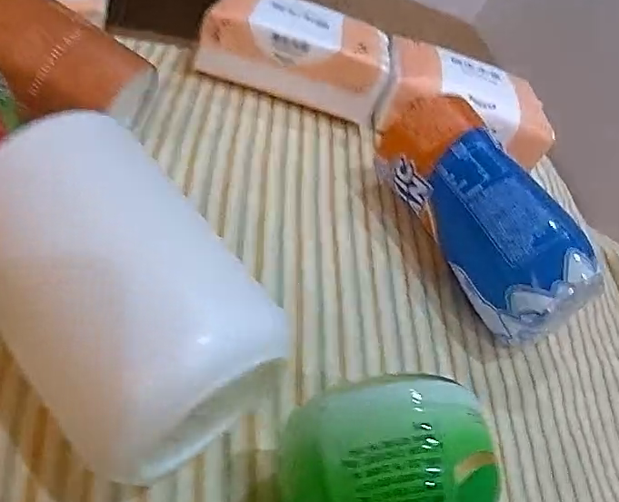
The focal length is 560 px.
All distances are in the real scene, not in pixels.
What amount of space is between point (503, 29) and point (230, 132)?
1.511 m

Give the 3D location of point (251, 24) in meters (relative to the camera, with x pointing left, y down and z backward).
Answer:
(0.034, -0.132, -0.304)

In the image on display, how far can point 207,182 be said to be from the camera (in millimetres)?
272

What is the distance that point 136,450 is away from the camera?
0.413 feet

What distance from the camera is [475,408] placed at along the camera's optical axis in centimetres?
15.3

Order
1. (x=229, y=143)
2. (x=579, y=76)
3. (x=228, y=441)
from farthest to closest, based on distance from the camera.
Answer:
(x=579, y=76), (x=229, y=143), (x=228, y=441)

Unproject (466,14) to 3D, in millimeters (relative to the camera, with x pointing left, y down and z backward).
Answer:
(-504, -806, -1696)

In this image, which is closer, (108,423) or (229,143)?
(108,423)

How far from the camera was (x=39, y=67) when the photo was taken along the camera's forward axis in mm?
210

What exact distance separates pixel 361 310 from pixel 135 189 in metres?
0.131

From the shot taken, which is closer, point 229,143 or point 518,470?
point 518,470

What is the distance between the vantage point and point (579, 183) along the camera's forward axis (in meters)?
1.150

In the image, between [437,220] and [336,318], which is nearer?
[336,318]

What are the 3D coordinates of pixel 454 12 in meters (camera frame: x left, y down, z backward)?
(-0.461, -0.807, -1.695)

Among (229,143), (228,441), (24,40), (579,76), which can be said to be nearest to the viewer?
(228,441)

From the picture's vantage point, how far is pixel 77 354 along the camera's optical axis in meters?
0.127

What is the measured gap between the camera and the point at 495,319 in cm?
25.2

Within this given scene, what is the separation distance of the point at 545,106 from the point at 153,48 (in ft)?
3.962

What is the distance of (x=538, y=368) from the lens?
268 mm

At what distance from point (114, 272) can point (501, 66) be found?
1617 mm

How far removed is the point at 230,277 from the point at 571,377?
0.693ft

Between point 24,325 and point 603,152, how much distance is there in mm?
1209

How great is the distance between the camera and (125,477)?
0.457 ft
